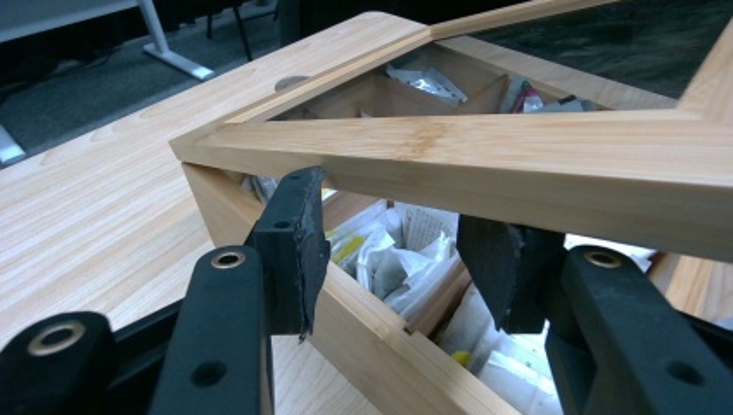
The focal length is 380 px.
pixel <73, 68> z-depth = 1743 mm
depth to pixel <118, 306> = 222 mm
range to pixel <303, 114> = 244 mm
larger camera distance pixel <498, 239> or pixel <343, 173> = Pixel <343, 173>
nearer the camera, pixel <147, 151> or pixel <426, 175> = Pixel <426, 175>
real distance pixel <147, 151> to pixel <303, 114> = 171 mm
